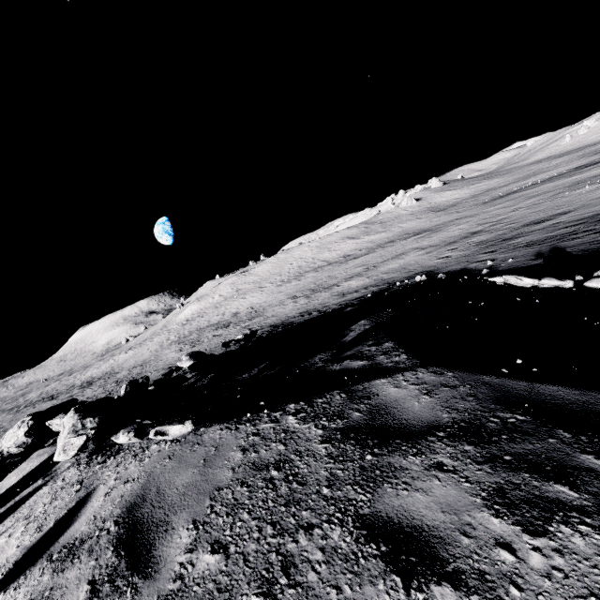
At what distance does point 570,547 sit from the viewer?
5.76 feet

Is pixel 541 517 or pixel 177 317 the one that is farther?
pixel 177 317

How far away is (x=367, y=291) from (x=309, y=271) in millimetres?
31035

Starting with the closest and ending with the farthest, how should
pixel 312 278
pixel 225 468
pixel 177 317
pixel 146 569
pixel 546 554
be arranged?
pixel 546 554 < pixel 146 569 < pixel 225 468 < pixel 312 278 < pixel 177 317

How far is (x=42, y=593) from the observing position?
268cm

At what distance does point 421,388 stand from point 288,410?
175 centimetres

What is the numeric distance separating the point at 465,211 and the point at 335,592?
198 feet

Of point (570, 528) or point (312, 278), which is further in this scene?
point (312, 278)

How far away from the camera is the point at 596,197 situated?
26344mm

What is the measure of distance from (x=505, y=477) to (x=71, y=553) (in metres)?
4.08

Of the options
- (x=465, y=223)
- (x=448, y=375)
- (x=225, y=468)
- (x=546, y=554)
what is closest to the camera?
(x=546, y=554)

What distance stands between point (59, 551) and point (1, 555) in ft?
5.02

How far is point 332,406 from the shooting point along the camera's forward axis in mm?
3867

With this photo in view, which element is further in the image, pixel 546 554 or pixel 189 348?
pixel 189 348

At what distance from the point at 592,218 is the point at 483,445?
2640 centimetres

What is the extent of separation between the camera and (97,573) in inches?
102

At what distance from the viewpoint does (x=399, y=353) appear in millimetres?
5016

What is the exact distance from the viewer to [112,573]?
2529 millimetres

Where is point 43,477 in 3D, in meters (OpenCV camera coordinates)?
(-4.95, 3.43, 5.80)

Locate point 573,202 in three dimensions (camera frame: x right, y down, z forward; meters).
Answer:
(25.68, -9.20, 28.19)

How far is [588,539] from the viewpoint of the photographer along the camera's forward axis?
69.4 inches

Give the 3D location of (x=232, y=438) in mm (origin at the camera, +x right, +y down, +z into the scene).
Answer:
(-873, 1775, 3852)

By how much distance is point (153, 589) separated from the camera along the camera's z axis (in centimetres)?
228
